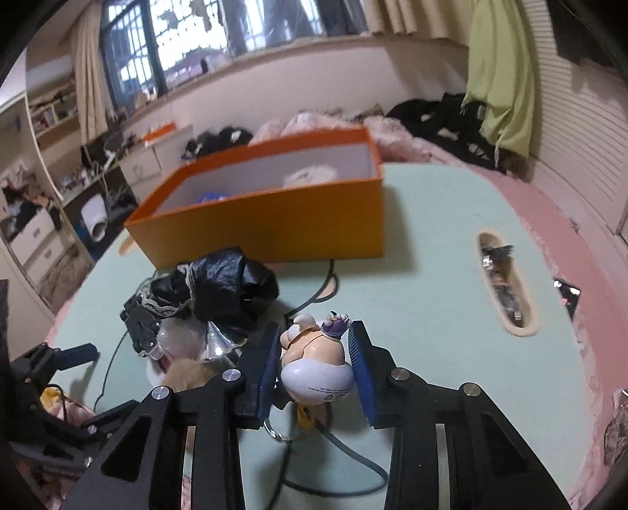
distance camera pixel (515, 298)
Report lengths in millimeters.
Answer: 130 mm or so.
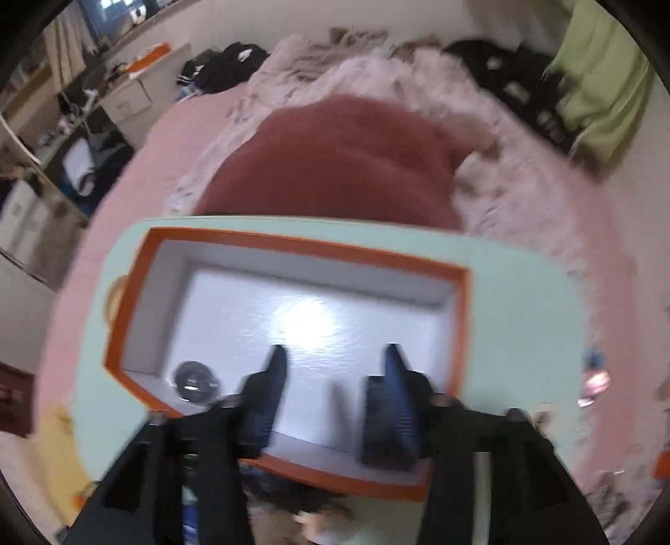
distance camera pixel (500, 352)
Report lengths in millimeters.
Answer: 154 mm or so.
